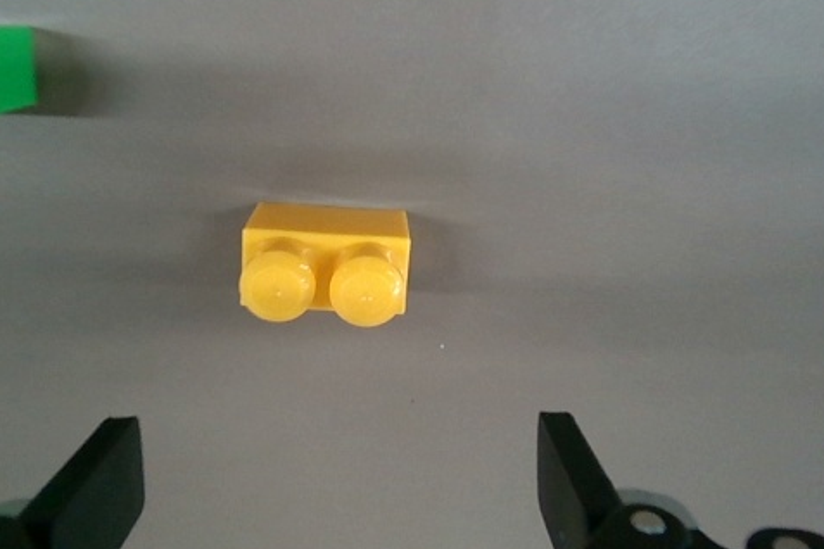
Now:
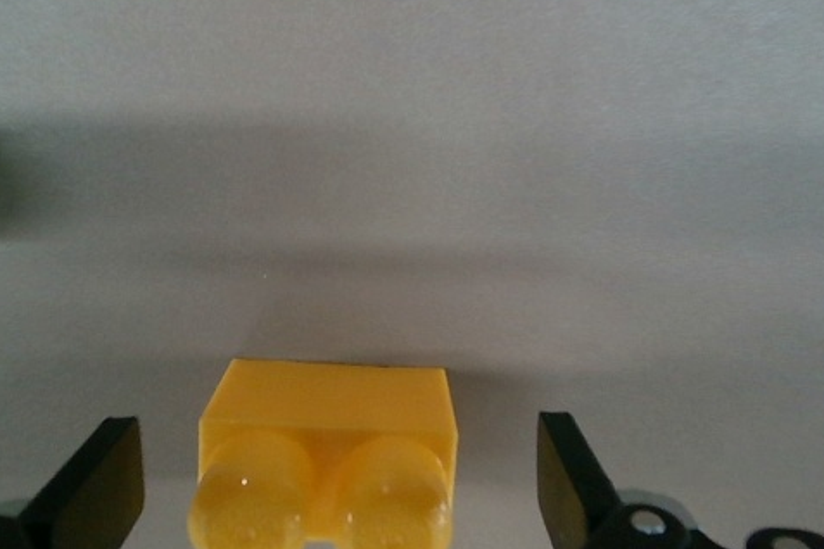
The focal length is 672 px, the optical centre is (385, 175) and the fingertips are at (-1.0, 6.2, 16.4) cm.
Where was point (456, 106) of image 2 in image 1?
[416, 26]
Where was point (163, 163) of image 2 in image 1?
[211, 64]
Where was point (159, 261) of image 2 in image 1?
[209, 133]
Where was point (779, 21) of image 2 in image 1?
out of view
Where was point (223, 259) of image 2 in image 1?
[254, 132]
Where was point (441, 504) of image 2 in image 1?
[397, 282]
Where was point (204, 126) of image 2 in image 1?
[240, 39]
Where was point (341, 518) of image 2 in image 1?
[332, 288]
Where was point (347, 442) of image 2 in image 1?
[338, 247]
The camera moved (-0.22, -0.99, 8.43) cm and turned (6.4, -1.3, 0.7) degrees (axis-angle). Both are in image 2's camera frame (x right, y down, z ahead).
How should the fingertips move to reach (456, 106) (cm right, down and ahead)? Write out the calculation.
Same point in image 1: (416, 26)
Lens distortion: small
Corrected for the turn = (416, 26) rotated by (-6.4, 1.3, -0.7) degrees = (429, 103)
Disparity in x = 429 − 456 = -27 px
Pixels from centre = 429 − 385 = 44 px
Depth = (focal length × move right − pixels from centre × move ahead) / disparity = (672 × (-0.22) − 44 × 8.43) / (-27) = (-147.84 − 370.92) / (-27) = -518.76 / (-27) = 19.2 cm
Right of the camera = (x − centre x) × depth / focal length = (456 − 385) × 19.2 / 672 = 2.0 cm
Down from the camera = (y − centre y) × depth / focal length = (106 − 175) × 19.2 / 672 = -2.0 cm
Offset = (right, down, depth) − fingertips = (2.0, -2.0, 19.2) − (-1.0, 6.2, 16.4) = (3.0, -8.2, 2.8) cm
Would closing now pinch that exact spot? no
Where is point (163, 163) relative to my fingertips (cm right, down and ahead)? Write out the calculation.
Same point in image 1: (211, 64)
Lens distortion: small
Corrected for the turn = (211, 64) rotated by (-6.4, 1.3, -0.7) degrees = (228, 142)
Disparity in x = 228 − 163 = 65 px
Pixels from centre = 228 − 385 = -157 px
Depth = (focal length × move right − pixels from centre × move ahead) / disparity = (672 × (-0.22) − (-157) × 8.43) / 65 = (-147.84 − (-1323.51)) / 65 = 1175.67 / 65 = 18.1 cm
Right of the camera = (x − centre x) × depth / focal length = (163 − 385) × 18.1 / 672 = -6.0 cm
Down from the camera = (y − centre y) × depth / focal length = (163 − 175) × 18.1 / 672 = -0.3 cm
Offset = (right, down, depth) − fingertips = (-6.0, -0.3, 18.1) − (-1.0, 6.2, 16.4) = (-5.0, -6.5, 1.7) cm
Would closing now pinch that exact spot? no
